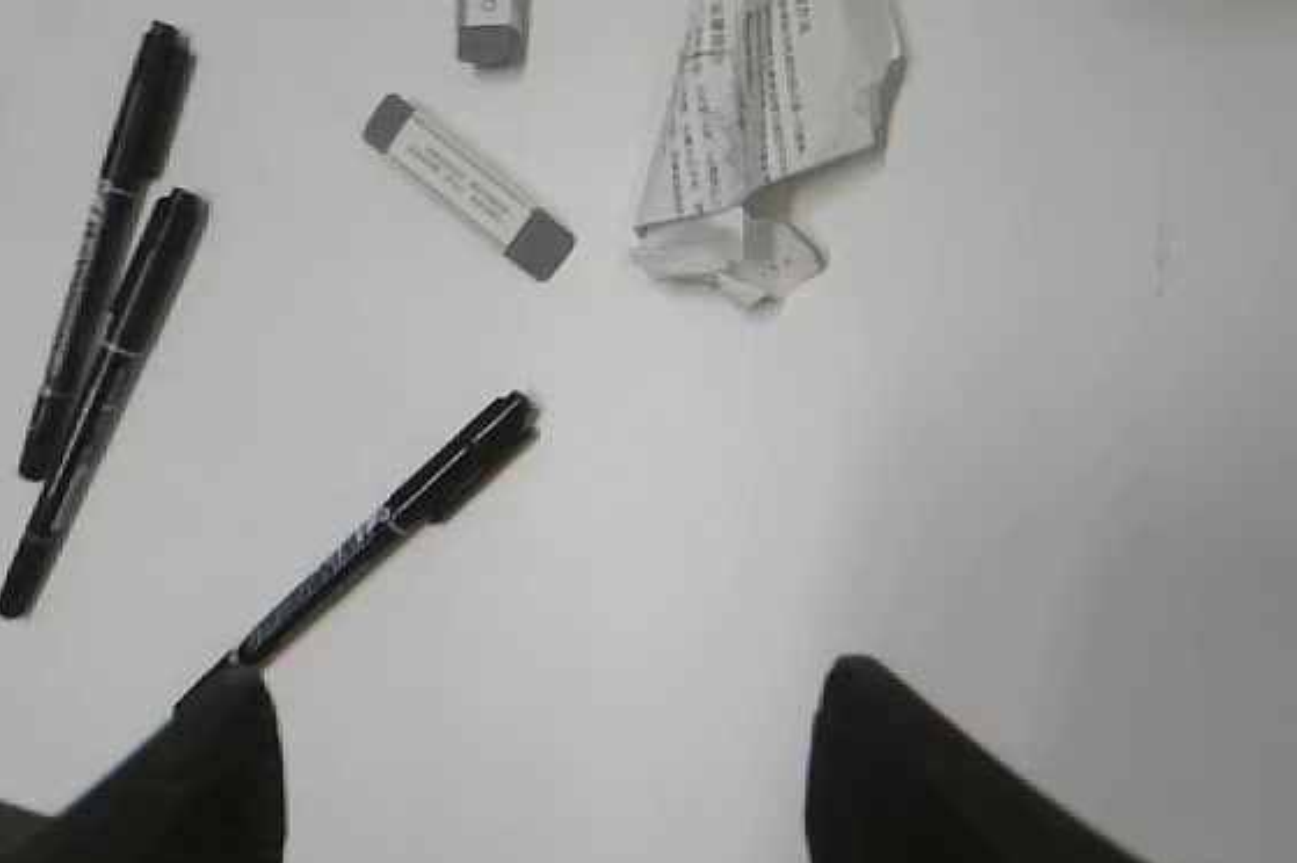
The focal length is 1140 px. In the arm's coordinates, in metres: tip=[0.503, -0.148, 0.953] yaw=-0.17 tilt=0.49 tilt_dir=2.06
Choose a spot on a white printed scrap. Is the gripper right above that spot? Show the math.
White printed scrap: at (783, 80)
Where the gripper would land: (751, 584)
Error right in the image ≈ 0.009 m
Error up in the image ≈ 0.119 m
Image right, in the arm's axes = (cos(yaw), sin(yaw)) = (cos(-0.17), sin(-0.17)) = (0.986, -0.169)
Image up, in the arm's axes = (-sin(yaw), cos(yaw)) = (0.169, 0.986)
Move = error right * image right + error up * image up = 0.009 * (0.986, -0.169) + 0.119 * (0.169, 0.986) = (0.029, 0.116) m
Goal = tip + move = (0.503, -0.148) + (0.029, 0.116) = (0.532, -0.032) m
Distance to move = sqrt(0.029^2 + 0.116^2) = 0.120 m
Lined up (within 0.02 m)? 0.120 >= 0.02, so no
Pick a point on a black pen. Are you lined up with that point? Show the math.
Black pen: at (145, 295)
Where the gripper would land: (751, 584)
Error right in the image ≈ -0.174 m
Error up in the image ≈ 0.079 m
Image right, in the arm's axes = (cos(yaw), sin(yaw)) = (cos(-0.17), sin(-0.17)) = (0.986, -0.169)
Image up, in the arm's axes = (-sin(yaw), cos(yaw)) = (0.169, 0.986)
Move = error right * image right + error up * image up = -0.174 * (0.986, -0.169) + 0.079 * (0.169, 0.986) = (-0.158, 0.107) m
Goal = tip + move = (0.503, -0.148) + (-0.158, 0.107) = (0.345, -0.041) m
Distance to move = sqrt((-0.158)^2 + 0.107^2) = 0.191 m
Lined up (within 0.02 m)? 0.191 >= 0.02, so no
